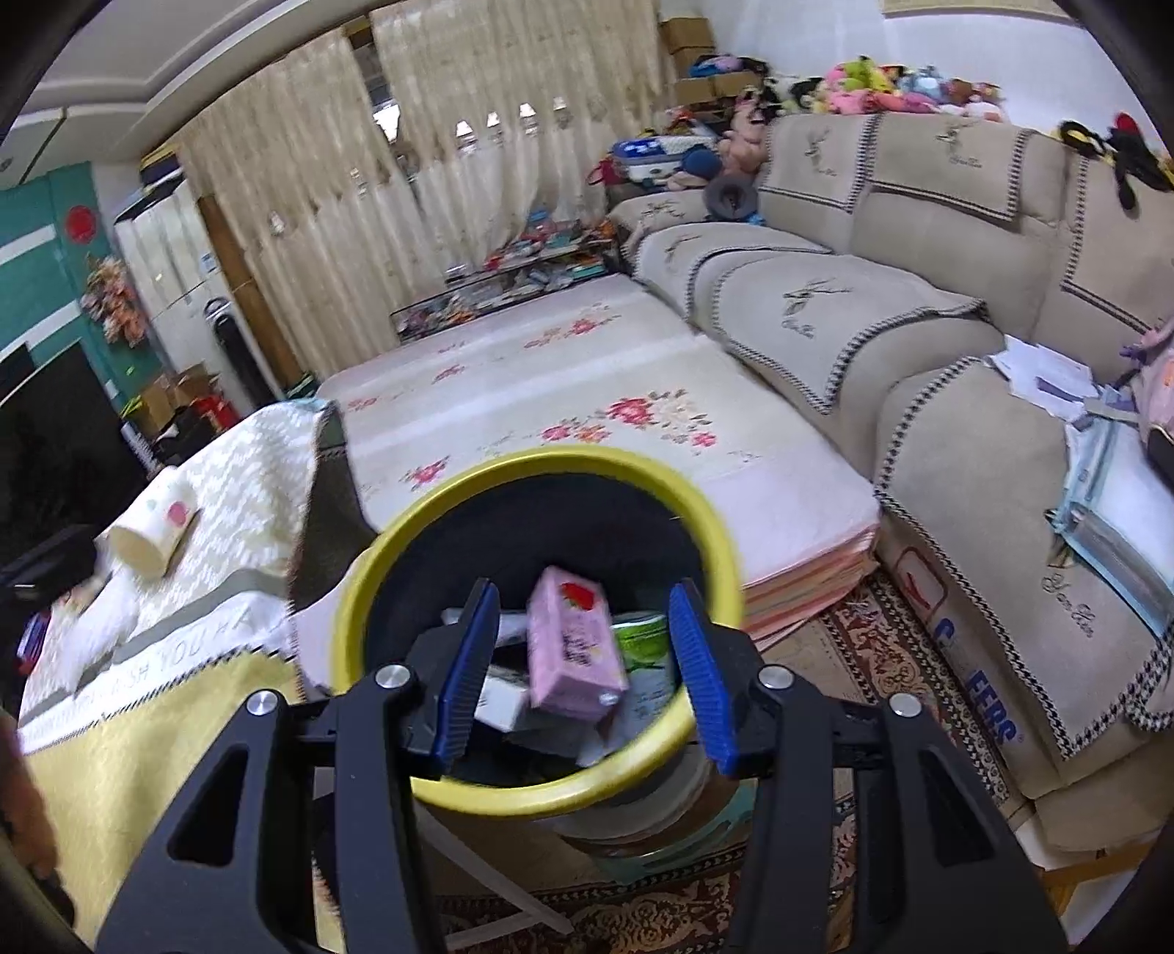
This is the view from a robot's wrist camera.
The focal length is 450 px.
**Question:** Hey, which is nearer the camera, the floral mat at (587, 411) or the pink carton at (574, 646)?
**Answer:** Closer: the pink carton

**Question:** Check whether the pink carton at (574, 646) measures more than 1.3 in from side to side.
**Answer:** yep

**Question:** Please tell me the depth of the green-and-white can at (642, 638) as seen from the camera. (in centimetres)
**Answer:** Its depth is about 31.9 cm.

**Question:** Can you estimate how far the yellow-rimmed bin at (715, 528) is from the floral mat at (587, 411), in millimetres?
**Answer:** The distance is about 1038 mm.

